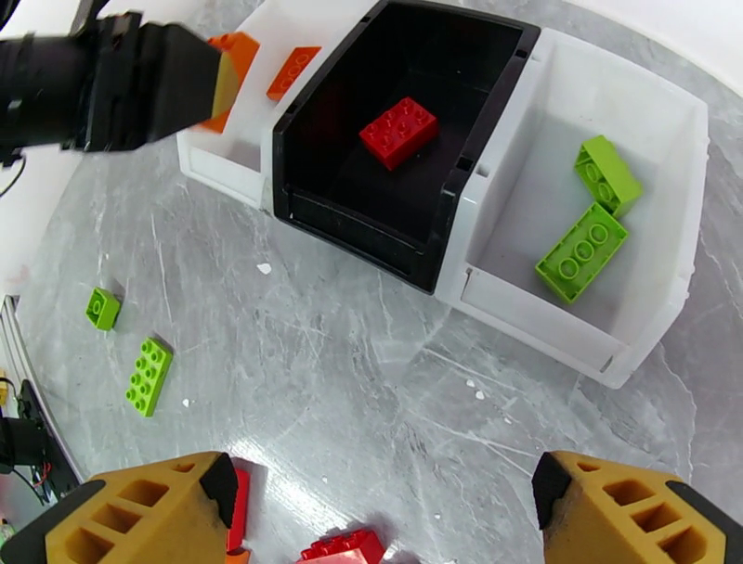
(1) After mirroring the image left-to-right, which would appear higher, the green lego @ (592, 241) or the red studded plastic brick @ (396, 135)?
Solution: the red studded plastic brick
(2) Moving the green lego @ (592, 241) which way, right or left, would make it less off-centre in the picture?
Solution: left
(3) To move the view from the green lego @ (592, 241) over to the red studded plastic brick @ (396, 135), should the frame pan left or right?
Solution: left
